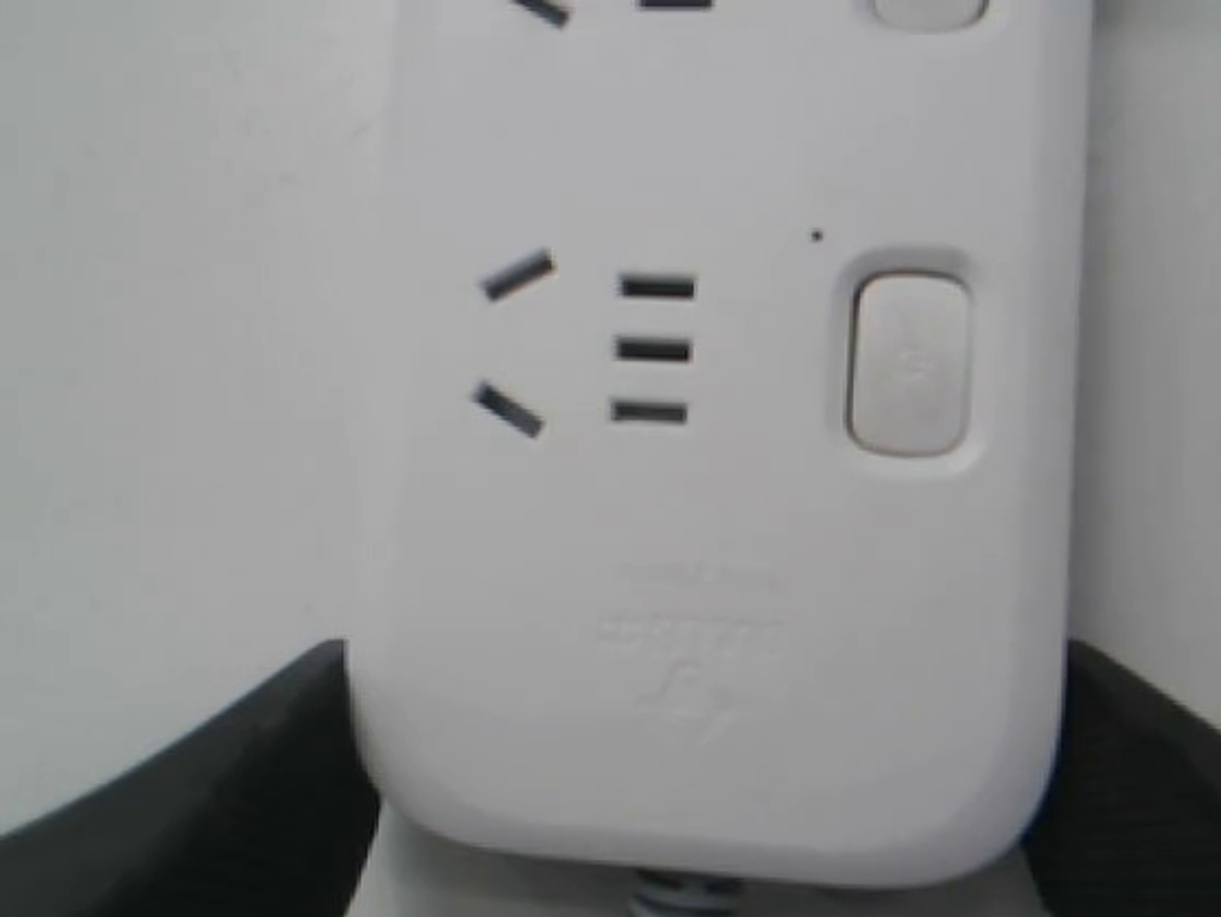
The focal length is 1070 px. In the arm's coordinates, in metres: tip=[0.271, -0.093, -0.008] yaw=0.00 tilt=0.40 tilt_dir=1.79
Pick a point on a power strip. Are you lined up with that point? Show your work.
Power strip: at (712, 607)
Going straight down, the gripper lands at: (711, 763)
Error right in the image: about 0.001 m
Error up in the image: about 0.019 m
Image right, in the arm's axes = (cos(yaw), sin(yaw)) = (cos(0.00), sin(0.00)) = (1.000, 0.000)
Image up, in the arm's axes = (-sin(yaw), cos(yaw)) = (0.000, 1.000)
Move = error right * image right + error up * image up = 0.001 * (1.000, 0.000) + 0.019 * (0.000, 1.000) = (0.001, 0.019) m
New position = tip + move = (0.271, -0.093) + (0.001, 0.019) = (0.272, -0.074) m
Length of the move = sqrt(0.001^2 + 0.019^2) = 0.019 m
Lined up (within 0.02 m)? 0.019 < 0.02, so yes
